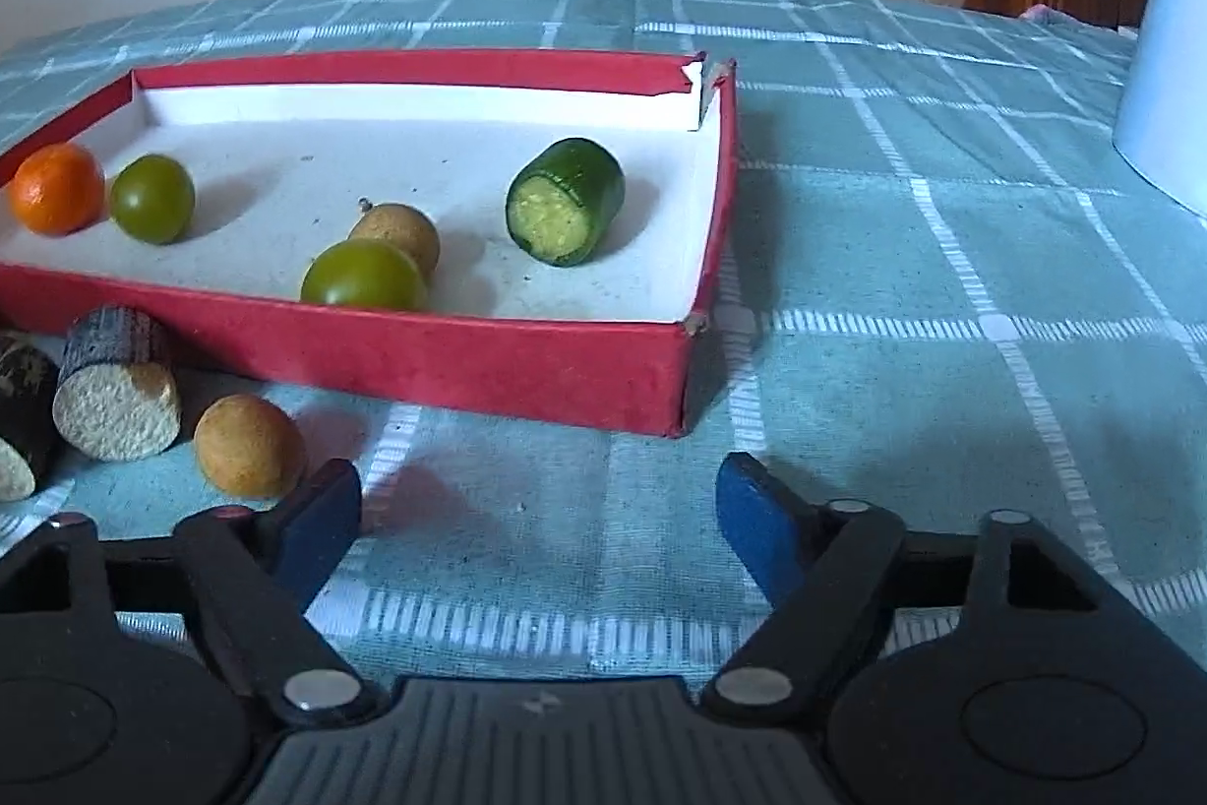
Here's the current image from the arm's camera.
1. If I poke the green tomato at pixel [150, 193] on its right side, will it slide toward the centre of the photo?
No.
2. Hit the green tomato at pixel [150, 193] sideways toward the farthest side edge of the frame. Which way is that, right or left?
Right.
